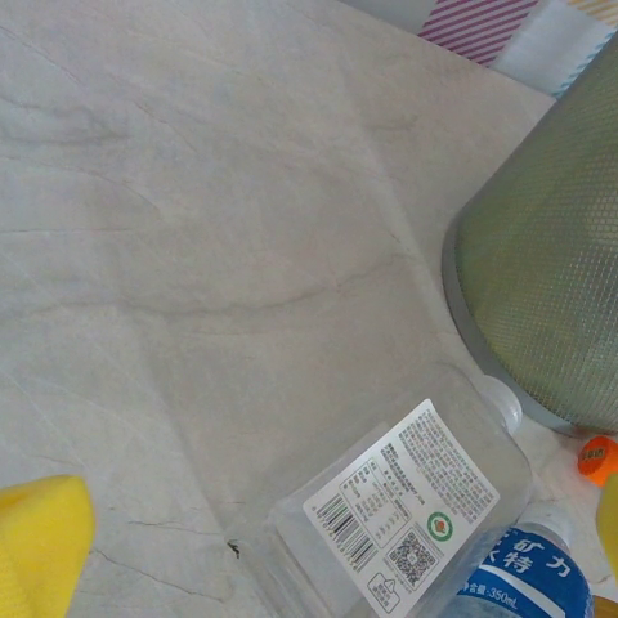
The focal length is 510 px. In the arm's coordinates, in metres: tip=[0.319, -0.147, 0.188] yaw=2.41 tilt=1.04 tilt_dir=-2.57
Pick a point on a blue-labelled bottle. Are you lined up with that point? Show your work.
Blue-labelled bottle: pixel (528, 581)
Where the gripper would land if it went straight down: (185, 561)
Error right in the image ≈ 0.142 m
Error up in the image ≈ -0.008 m
Image right, in the arm's axes = (cos(yaw), sin(yaw)) = (cos(2.41), sin(2.41)) = (-0.744, 0.668)
Image up, in the arm's axes = (-sin(yaw), cos(yaw)) = (-0.668, -0.744)
Move = error right · image right + error up · image up = 0.142 · (-0.744, 0.668) + (-0.008) · (-0.668, -0.744) = (-0.100, 0.101) m
Goal = tip + move = (0.319, -0.147) + (-0.100, 0.101) = (0.219, -0.046) m
Distance to move = √((-0.100)² + 0.101²) = 0.142 m
Lined up (within 0.02 m)? 0.142 ≥ 0.02, so no
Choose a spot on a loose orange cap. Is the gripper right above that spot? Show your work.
Loose orange cap: pixel (605, 456)
Where the gripper would land if it went straight down: (185, 561)
Error right in the image ≈ 0.244 m
Error up in the image ≈ 0.063 m
Image right, in the arm's axes = (cos(yaw), sin(yaw)) = (cos(2.41), sin(2.41)) = (-0.744, 0.668)
Image up, in the arm's axes = (-sin(yaw), cos(yaw)) = (-0.668, -0.744)
Move = error right · image right + error up · image up = 0.244 · (-0.744, 0.668) + 0.063 · (-0.668, -0.744) = (-0.224, 0.116) m
Goal = tip + move = (0.319, -0.147) + (-0.224, 0.116) = (0.095, -0.031) m
Distance to move = √((-0.224)² + 0.116²) = 0.252 m
Lined up (within 0.02 m)? 0.252 ≥ 0.02, so no
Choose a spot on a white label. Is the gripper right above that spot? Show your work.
White label: pixel (406, 509)
Where the gripper would land if it went straight down: (185, 561)
Error right in the image ≈ 0.084 m
Error up in the image ≈ 0.020 m
Image right, in the arm's axes = (cos(yaw), sin(yaw)) = (cos(2.41), sin(2.41)) = (-0.744, 0.668)
Image up, in the arm's axes = (-sin(yaw), cos(yaw)) = (-0.668, -0.744)
Move = error right · image right + error up · image up = 0.084 · (-0.744, 0.668) + 0.020 · (-0.668, -0.744) = (-0.076, 0.041) m
Goal = tip + move = (0.319, -0.147) + (-0.076, 0.041) = (0.243, -0.106) m
Distance to move = √((-0.076)² + 0.041²) = 0.086 m
Lined up (within 0.02 m)? 0.086 ≥ 0.02, so no
